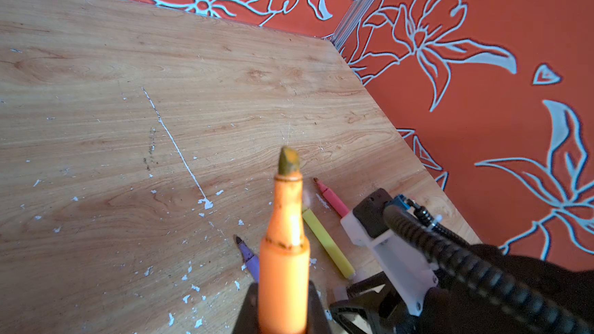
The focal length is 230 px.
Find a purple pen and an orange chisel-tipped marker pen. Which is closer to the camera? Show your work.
Purple pen: at (251, 260), depth ≈ 24.5 cm
Orange chisel-tipped marker pen: at (285, 244), depth ≈ 6.4 cm
Compare the depths: 6.4 < 24.5
Closer to the camera: orange chisel-tipped marker pen
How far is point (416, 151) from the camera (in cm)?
66.0
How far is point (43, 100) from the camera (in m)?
0.242
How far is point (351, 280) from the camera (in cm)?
30.2
